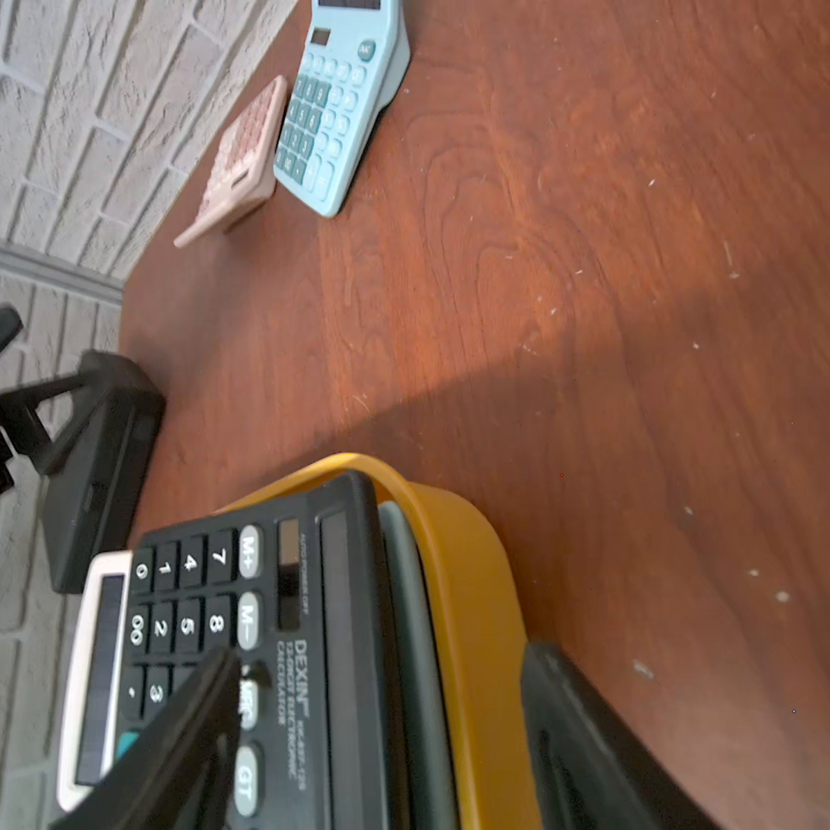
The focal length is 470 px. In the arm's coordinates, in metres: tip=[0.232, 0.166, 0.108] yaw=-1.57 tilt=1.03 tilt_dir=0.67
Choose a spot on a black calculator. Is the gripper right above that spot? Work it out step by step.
Black calculator: at (268, 580)
Going straight down, the gripper lands at: (388, 673)
Error right in the image ≈ -0.073 m
Error up in the image ≈ 0.013 m
Image right, in the arm's axes = (cos(yaw), sin(yaw)) = (cos(-1.57), sin(-1.57)) = (0.001, -1.000)
Image up, in the arm's axes = (-sin(yaw), cos(yaw)) = (1.000, 0.001)
Move = error right × image right + error up × image up = -0.073 × (0.001, -1.000) + 0.013 × (1.000, 0.001) = (0.013, 0.073) m
New position = tip + move = (0.232, 0.166) + (0.013, 0.073) = (0.245, 0.239) m
Distance to move = √(0.013² + 0.073²) = 0.074 m
Lined up (within 0.02 m)? 0.074 ≥ 0.02, so no
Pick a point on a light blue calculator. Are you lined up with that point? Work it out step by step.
Light blue calculator: at (355, 56)
Going straight down, the gripper lands at: (388, 673)
Error right in the image ≈ -0.109 m
Error up in the image ≈ 0.311 m
Image right, in the arm's axes = (cos(yaw), sin(yaw)) = (cos(-1.57), sin(-1.57)) = (0.001, -1.000)
Image up, in the arm's axes = (-sin(yaw), cos(yaw)) = (1.000, 0.001)
Move = error right × image right + error up × image up = -0.109 × (0.001, -1.000) + 0.311 × (1.000, 0.001) = (0.311, 0.109) m
New position = tip + move = (0.232, 0.166) + (0.311, 0.109) = (0.543, 0.275) m
Distance to move = √(0.311² + 0.109²) = 0.330 m
Lined up (within 0.02 m)? 0.330 ≥ 0.02, so no
